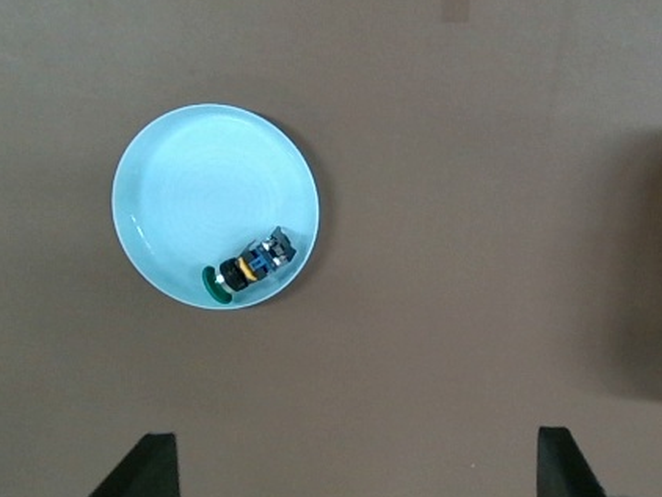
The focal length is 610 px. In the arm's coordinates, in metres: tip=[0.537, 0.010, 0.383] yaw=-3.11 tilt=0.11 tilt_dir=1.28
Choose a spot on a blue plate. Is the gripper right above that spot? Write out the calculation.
Blue plate: at (209, 177)
Spot straight below the gripper: (403, 200)
Error right in the image ≈ -0.174 m
Error up in the image ≈ 0.024 m
Image right, in the arm's axes = (cos(yaw), sin(yaw)) = (cos(-3.11), sin(-3.11)) = (-1.000, -0.032)
Image up, in the arm's axes = (-sin(yaw), cos(yaw)) = (0.032, -1.000)
Move = error right × image right + error up × image up = -0.174 × (-1.000, -0.032) + 0.024 × (0.032, -1.000) = (0.175, -0.018) m
Goal = tip + move = (0.537, 0.010) + (0.175, -0.018) = (0.712, -0.008) m
Distance to move = √(0.175² + (-0.018)²) = 0.176 m
Lined up (within 0.02 m)? 0.176 ≥ 0.02, so no
